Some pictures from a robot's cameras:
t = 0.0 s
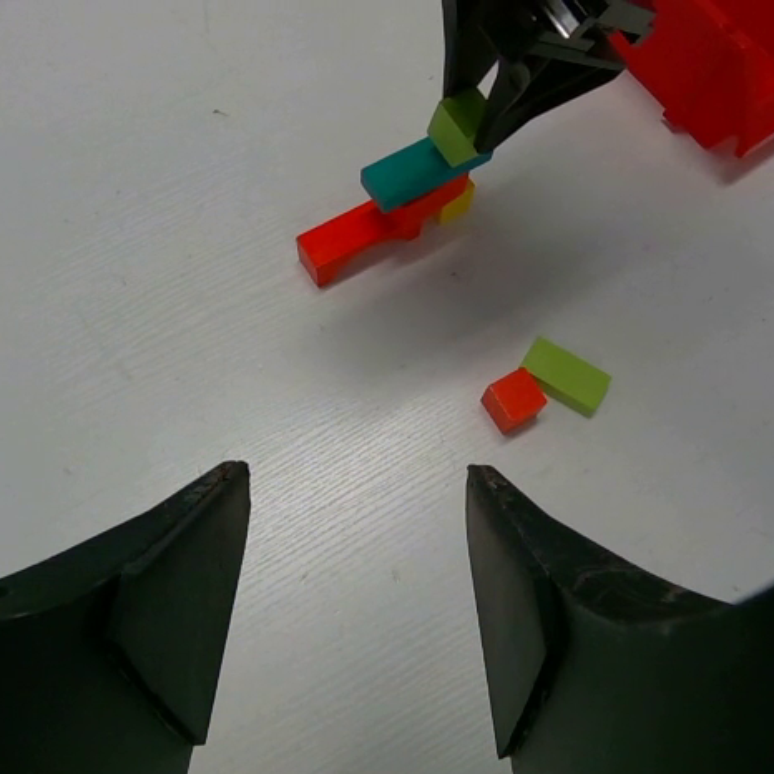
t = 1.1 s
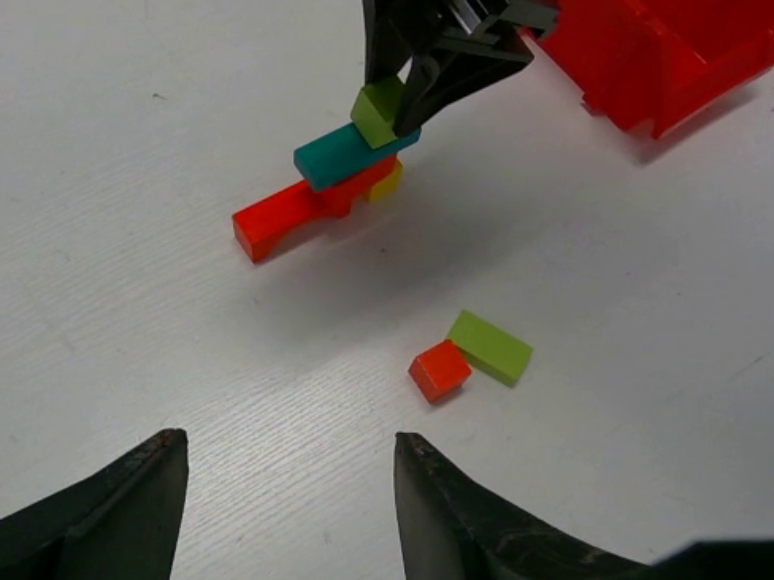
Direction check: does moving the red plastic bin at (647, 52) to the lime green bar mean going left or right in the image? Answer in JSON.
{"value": "left"}
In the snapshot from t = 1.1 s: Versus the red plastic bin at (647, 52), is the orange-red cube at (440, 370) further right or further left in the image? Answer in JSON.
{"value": "left"}
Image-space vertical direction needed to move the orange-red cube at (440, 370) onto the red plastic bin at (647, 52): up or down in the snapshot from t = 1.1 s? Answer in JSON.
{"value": "up"}
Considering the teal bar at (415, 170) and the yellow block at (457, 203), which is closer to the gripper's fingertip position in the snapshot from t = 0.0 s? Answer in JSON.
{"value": "teal bar"}
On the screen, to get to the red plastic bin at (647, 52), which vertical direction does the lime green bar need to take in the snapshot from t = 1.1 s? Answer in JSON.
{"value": "up"}
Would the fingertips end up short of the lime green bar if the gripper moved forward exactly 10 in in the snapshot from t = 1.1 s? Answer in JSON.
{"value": false}
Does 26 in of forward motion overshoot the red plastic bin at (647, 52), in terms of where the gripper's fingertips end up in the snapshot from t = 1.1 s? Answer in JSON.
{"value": true}
